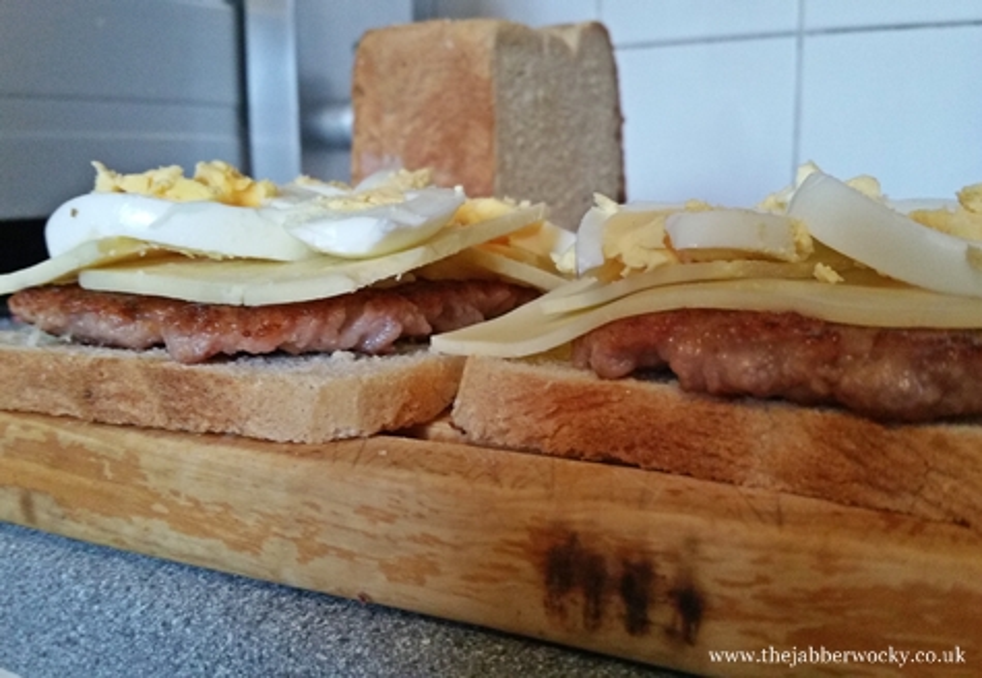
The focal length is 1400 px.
What's nearer the camera in this picture, the sausage patty near (265, 323) or the spot at pixel (854, 540)? -> spot at pixel (854, 540)
I'm checking: the sliced cheese near (290, 275) further than 0.2 m from the camera? -> Yes
Depth ordering question: the spot at pixel (38, 158) in front of the spot at pixel (193, 490) relative to the camera? -> No
